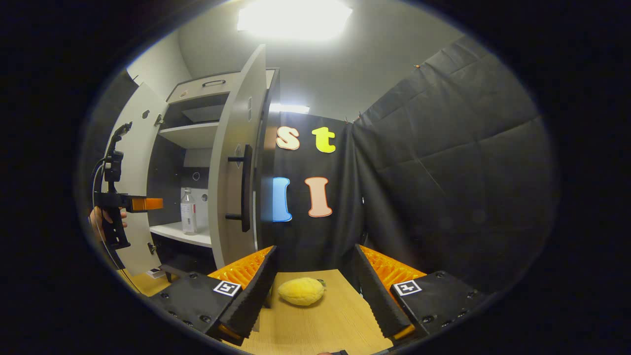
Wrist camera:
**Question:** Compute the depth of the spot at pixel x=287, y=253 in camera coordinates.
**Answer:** 91.1 cm.

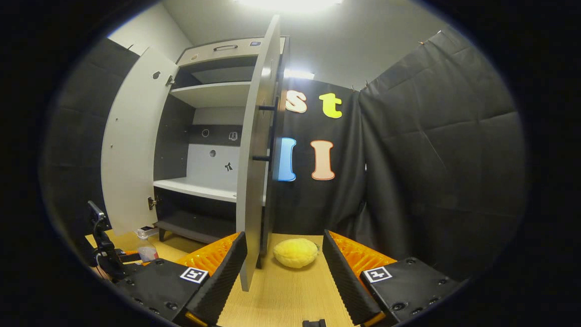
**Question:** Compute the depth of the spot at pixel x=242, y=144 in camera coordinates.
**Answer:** 24.0 cm.

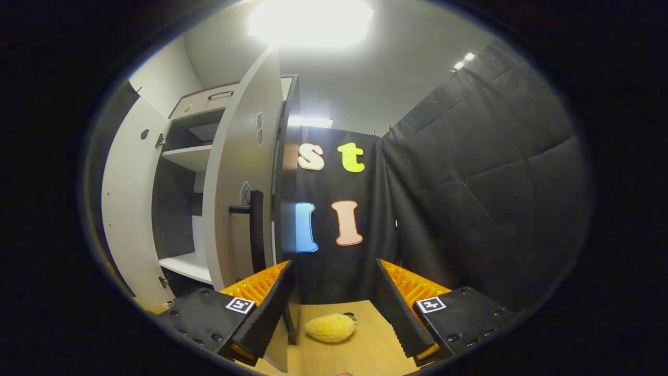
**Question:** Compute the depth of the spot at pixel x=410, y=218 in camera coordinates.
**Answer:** 87.3 cm.

